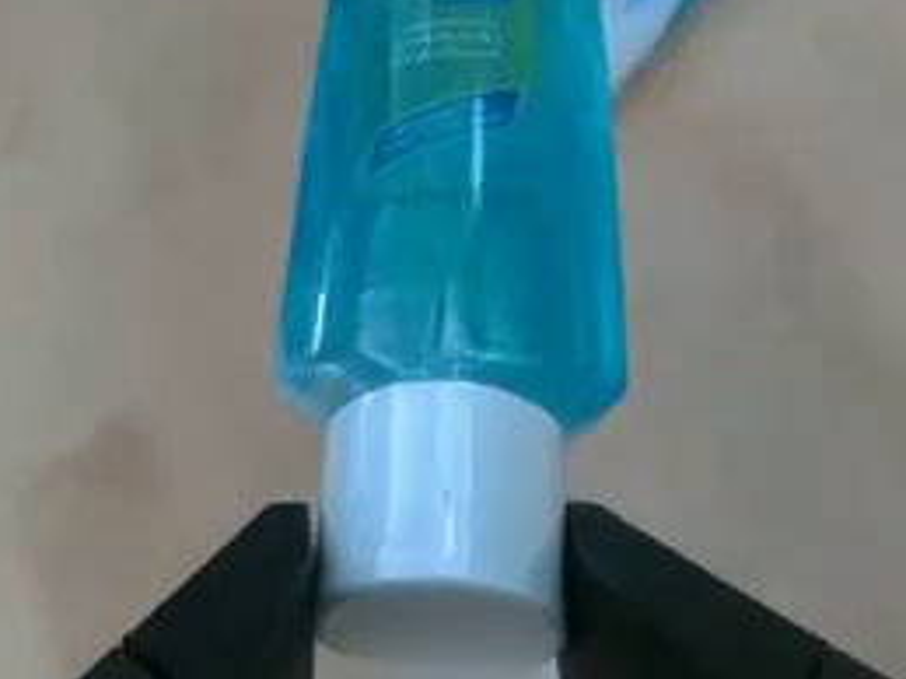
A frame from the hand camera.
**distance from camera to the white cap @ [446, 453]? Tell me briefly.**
From the lens, the white cap @ [446, 453] is about 9.6 cm away.

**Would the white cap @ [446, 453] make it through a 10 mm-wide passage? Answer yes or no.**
No.

